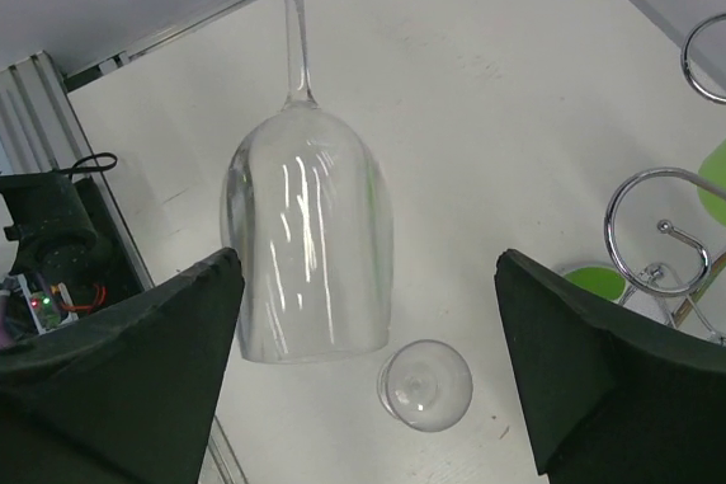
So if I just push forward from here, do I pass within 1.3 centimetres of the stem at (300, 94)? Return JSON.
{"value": false}
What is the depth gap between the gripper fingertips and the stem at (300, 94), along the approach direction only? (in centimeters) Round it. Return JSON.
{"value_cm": 8}
